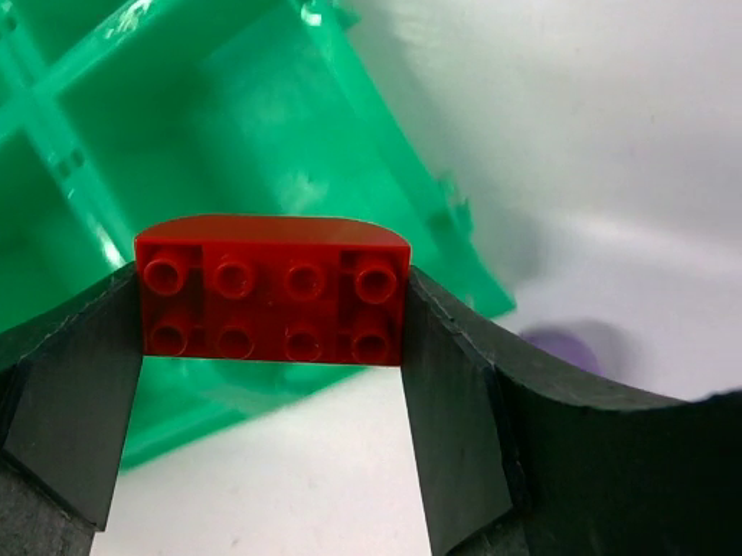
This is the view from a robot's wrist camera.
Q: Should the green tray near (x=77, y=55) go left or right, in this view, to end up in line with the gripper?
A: Right.
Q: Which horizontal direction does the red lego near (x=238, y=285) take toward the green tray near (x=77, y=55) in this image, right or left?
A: Left.
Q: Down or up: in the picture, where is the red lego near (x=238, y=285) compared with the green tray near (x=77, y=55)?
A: Down.
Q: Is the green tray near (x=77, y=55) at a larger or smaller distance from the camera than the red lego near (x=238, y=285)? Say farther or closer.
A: Farther.
